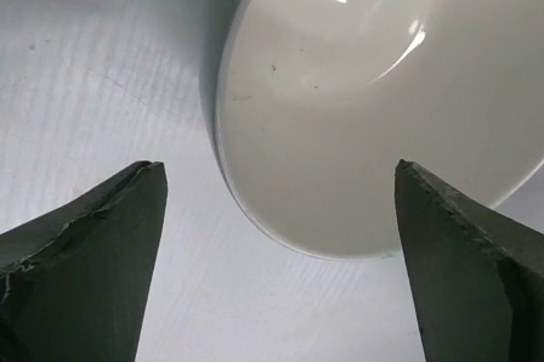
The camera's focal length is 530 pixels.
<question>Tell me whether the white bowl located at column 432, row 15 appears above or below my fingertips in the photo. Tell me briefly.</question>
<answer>The white bowl located at column 432, row 15 appears above the fingertips in the photo.</answer>
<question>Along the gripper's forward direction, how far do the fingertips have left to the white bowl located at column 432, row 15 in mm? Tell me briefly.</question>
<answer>Approx. 100mm.</answer>
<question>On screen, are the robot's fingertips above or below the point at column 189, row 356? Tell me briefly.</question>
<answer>In the picture, the robot's fingertips are above the point at column 189, row 356.</answer>
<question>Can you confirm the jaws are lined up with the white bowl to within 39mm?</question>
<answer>no</answer>
